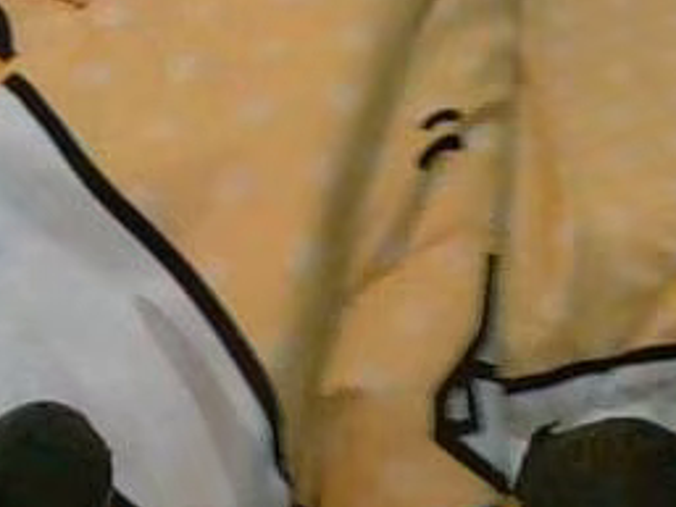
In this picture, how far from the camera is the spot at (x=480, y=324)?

32.5 cm.

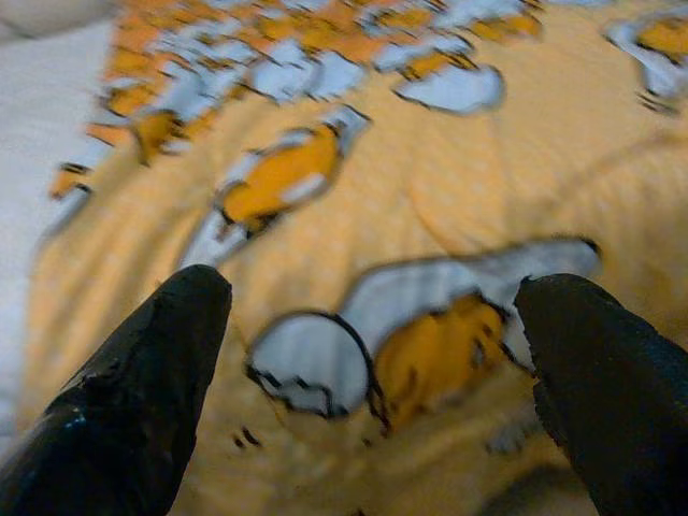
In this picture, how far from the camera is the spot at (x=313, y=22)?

79.2 cm.

